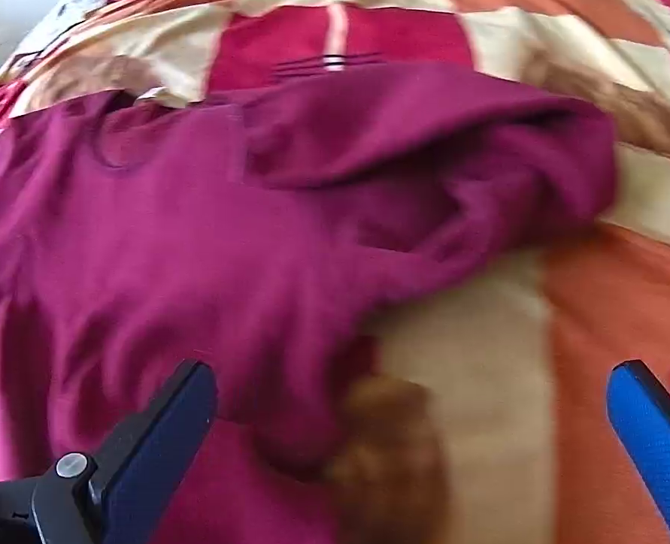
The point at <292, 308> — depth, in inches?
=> approximately 9.3 inches
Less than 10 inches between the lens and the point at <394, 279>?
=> yep
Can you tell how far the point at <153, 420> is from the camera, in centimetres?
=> approximately 8.6 centimetres
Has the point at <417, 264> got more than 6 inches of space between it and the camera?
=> yep
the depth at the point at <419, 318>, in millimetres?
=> approximately 239 millimetres
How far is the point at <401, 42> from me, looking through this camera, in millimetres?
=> approximately 393 millimetres
